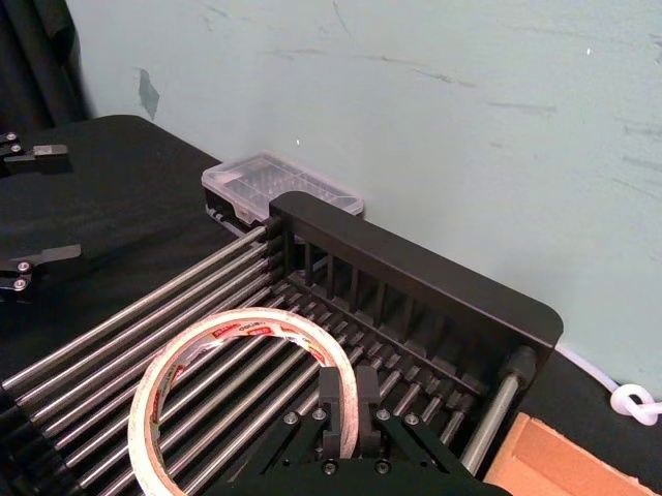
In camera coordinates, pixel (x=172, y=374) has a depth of 179 mm.
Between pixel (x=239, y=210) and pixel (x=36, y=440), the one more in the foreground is pixel (x=36, y=440).
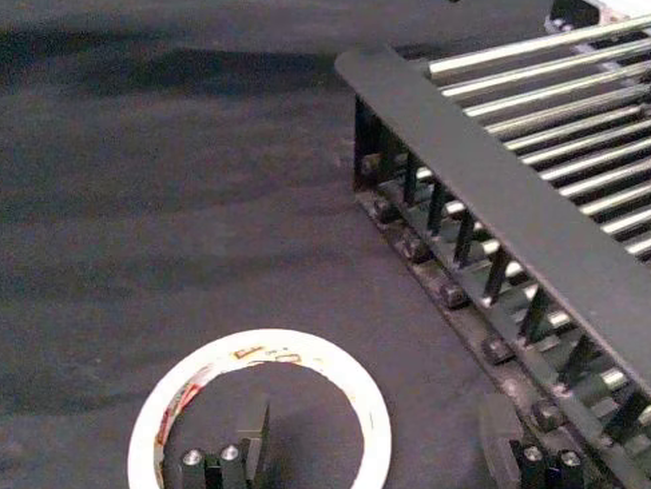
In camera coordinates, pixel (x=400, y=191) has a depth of 270 mm.
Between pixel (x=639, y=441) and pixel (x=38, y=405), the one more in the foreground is pixel (x=639, y=441).
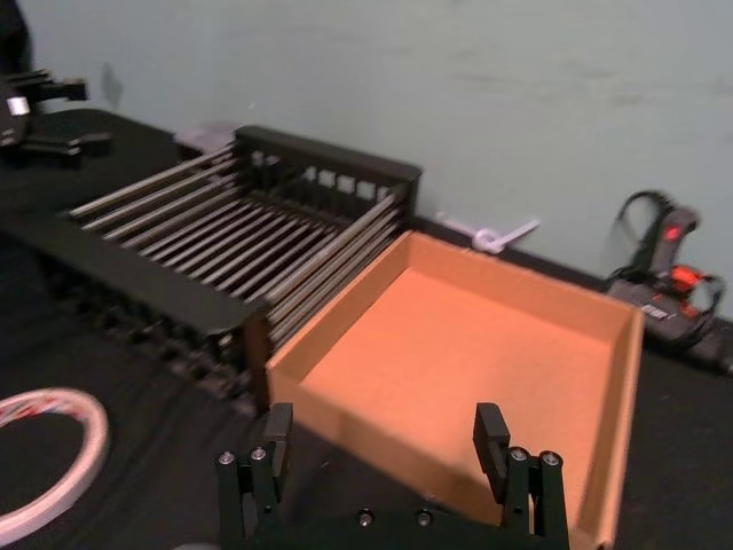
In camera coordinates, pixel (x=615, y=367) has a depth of 325 mm.
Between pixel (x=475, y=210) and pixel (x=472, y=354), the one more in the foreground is pixel (x=472, y=354).
